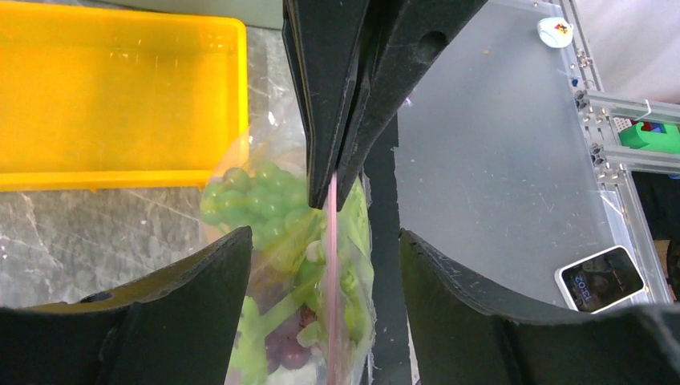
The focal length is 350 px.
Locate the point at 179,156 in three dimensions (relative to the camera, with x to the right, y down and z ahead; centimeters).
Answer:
(-21.8, -5.3, 46.9)

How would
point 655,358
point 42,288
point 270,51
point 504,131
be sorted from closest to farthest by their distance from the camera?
point 655,358 < point 42,288 < point 270,51 < point 504,131

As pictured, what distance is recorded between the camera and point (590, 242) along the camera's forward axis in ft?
1.863

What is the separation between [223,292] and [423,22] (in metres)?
0.098

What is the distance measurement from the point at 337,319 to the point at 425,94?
1.768 ft

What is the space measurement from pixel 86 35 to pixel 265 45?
0.247 meters

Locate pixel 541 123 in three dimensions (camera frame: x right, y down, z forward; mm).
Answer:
(375, -133, 636)

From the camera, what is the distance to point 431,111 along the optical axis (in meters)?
0.586

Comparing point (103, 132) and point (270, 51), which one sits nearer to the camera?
point (103, 132)

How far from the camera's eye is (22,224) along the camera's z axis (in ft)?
1.323

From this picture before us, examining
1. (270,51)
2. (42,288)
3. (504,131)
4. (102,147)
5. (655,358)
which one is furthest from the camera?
(504,131)

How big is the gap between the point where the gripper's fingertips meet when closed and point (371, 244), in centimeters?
33.6

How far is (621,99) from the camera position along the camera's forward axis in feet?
2.216

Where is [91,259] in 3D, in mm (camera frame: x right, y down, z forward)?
(-293, 77, 406)

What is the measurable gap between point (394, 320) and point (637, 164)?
0.571 meters

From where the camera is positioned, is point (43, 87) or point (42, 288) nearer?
point (42, 288)

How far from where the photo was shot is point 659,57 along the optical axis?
1.282m

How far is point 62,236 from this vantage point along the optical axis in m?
0.408

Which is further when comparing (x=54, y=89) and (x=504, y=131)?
(x=504, y=131)

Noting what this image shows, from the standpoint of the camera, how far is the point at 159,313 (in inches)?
2.85

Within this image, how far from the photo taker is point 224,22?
0.490 metres

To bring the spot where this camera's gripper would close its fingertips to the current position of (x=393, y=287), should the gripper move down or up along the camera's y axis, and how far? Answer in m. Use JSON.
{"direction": "down", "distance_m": 0.108}

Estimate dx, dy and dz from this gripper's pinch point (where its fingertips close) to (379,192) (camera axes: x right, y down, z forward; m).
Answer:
(0.066, -0.021, 0.362)

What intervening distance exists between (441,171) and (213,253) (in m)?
0.488

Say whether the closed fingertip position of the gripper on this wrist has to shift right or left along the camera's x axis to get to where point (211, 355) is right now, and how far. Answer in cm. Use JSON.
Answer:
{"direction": "left", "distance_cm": 3.2}

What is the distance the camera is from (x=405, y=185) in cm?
52.5

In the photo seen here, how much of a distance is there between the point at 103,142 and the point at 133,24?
166 mm
